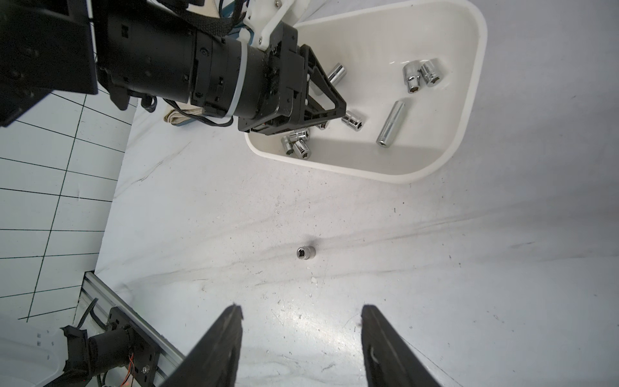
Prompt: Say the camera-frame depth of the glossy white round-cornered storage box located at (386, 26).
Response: 0.234 m

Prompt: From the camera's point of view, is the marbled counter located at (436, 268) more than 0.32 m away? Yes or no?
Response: no

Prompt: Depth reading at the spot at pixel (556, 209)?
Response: 0.184 m

